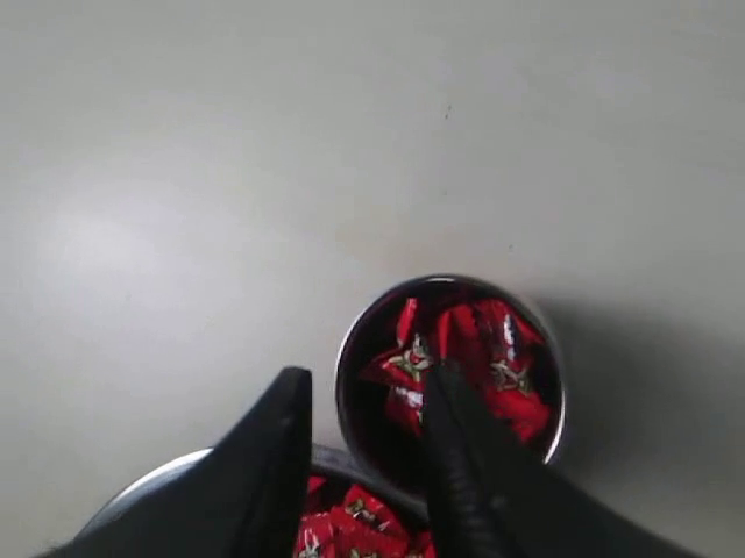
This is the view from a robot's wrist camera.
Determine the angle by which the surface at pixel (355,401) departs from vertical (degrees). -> 20 deg
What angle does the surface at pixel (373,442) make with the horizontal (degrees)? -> 70 deg
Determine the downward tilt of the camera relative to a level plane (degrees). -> 72 deg
